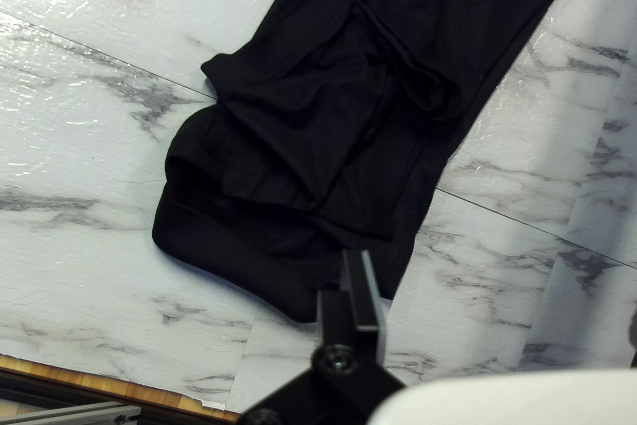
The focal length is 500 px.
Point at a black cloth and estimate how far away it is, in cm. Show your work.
Position in the image: (358, 83)
Endpoints: (222, 54), (441, 171)
Size in pixels = √((441 - 222)² + (171 - 54)²) = 248 px
Real size ≈ 23.5 cm
Distance = focal length · real size / size in pixels = 500 · 23.5 / 248 = 47.4 cm
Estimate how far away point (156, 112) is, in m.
0.442
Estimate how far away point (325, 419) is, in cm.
9.7
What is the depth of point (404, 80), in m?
0.461
